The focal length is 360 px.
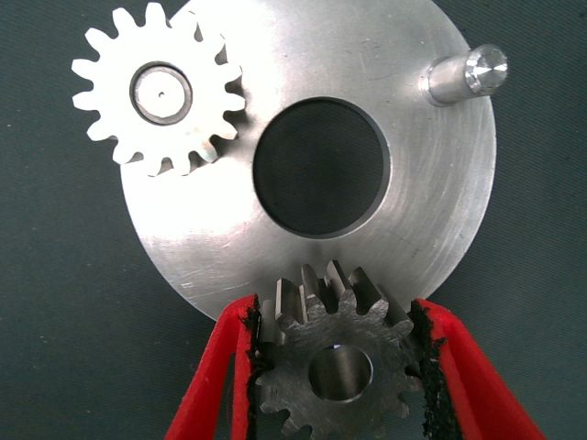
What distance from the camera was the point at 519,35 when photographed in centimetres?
13.9

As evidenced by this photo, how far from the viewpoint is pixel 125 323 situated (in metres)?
0.135

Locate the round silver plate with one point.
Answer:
[441,203]

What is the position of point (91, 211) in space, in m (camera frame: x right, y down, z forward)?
(-0.073, -0.004, 0.124)

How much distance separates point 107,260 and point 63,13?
82 millimetres

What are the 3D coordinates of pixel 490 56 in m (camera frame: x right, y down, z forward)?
(0.056, -0.049, 0.104)

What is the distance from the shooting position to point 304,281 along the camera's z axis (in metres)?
0.095

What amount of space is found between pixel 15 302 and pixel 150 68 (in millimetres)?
100

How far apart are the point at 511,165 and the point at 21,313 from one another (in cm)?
20.0

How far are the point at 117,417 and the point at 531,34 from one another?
0.739 ft

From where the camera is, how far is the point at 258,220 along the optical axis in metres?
0.129

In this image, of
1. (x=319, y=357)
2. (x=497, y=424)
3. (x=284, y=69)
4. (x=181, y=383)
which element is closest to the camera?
(x=497, y=424)

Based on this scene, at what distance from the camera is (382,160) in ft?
0.455

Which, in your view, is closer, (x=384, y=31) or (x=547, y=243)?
(x=384, y=31)

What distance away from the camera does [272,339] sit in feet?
0.274

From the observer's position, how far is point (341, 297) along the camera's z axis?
84mm

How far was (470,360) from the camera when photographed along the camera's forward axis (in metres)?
0.074

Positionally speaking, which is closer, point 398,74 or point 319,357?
point 319,357
